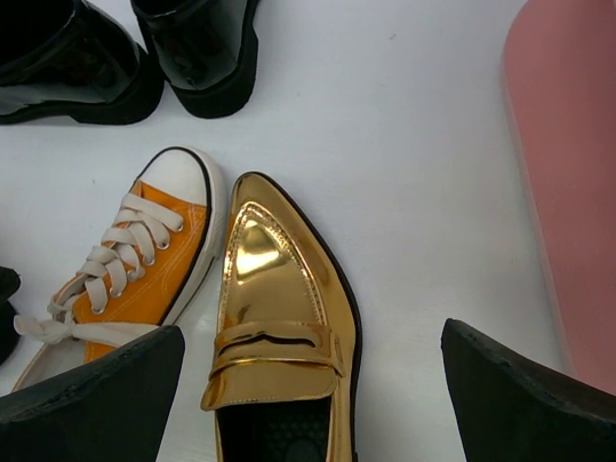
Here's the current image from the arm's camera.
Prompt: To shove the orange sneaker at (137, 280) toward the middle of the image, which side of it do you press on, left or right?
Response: left

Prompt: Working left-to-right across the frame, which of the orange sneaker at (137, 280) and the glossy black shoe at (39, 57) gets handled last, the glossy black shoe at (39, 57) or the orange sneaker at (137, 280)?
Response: the orange sneaker

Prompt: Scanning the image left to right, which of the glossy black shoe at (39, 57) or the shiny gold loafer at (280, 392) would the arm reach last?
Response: the shiny gold loafer

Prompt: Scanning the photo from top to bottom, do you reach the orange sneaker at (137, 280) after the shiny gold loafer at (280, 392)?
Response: no

